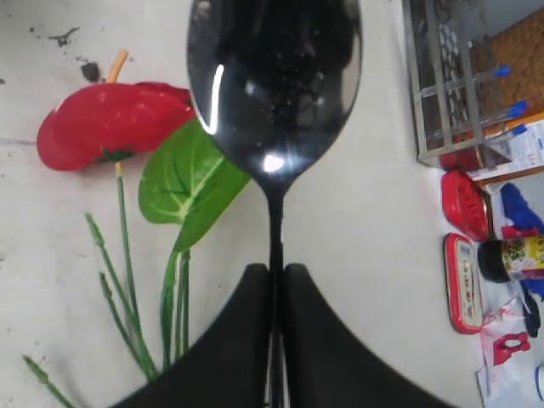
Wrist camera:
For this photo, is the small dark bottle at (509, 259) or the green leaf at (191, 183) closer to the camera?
green leaf
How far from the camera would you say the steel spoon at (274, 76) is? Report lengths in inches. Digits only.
4.0
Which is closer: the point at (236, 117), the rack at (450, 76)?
point at (236, 117)
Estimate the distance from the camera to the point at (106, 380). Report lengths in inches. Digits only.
9.3
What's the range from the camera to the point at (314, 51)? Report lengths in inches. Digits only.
4.0
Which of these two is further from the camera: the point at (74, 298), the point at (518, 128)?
point at (518, 128)
